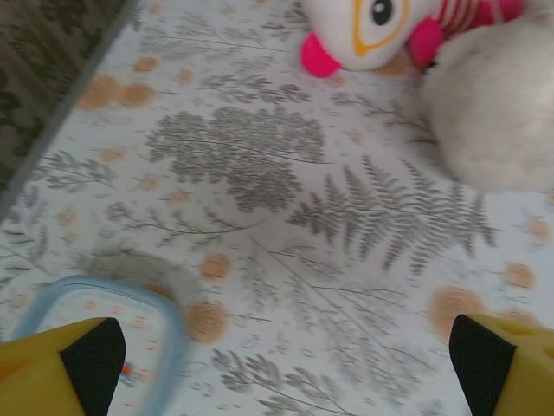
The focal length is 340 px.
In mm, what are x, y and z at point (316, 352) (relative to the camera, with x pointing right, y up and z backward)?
(24, -96, -226)

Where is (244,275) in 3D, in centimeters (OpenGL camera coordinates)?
(-2.6, -4.9, -24.8)

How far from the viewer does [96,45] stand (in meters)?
0.408

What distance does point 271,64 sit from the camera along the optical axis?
0.331 metres

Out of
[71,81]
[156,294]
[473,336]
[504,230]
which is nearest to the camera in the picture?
[473,336]

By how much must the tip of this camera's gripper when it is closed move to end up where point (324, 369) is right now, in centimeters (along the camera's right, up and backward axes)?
(2.7, -7.2, -12.7)

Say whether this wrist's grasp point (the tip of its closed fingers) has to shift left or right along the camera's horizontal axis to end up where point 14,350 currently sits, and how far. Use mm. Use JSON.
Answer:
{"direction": "left", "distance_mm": 59}

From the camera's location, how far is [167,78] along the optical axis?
0.328m

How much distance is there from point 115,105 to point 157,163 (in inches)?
3.22

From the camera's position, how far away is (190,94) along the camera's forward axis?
0.318 meters

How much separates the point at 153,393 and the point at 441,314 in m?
0.192

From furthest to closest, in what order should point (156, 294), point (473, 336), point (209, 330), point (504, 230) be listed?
point (504, 230) → point (209, 330) → point (156, 294) → point (473, 336)

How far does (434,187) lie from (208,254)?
0.188m

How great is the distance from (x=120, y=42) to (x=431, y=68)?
306 millimetres

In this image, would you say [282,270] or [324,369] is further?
[282,270]

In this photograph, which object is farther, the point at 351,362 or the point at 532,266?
the point at 532,266

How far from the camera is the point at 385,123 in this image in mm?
299

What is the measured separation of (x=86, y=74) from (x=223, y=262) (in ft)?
0.842

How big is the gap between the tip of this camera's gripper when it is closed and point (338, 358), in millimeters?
150

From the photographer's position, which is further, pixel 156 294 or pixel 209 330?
pixel 209 330

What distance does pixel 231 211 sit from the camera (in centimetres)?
26.9

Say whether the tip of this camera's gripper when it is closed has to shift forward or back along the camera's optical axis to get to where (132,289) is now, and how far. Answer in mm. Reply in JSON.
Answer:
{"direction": "forward", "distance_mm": 115}

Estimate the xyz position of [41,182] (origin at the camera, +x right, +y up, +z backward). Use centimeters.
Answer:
(-20.3, 2.2, -28.4)

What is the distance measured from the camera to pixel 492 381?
0.076 metres

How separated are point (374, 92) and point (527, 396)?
0.290 meters

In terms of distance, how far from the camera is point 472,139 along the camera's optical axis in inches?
8.08

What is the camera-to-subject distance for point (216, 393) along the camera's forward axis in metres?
0.217
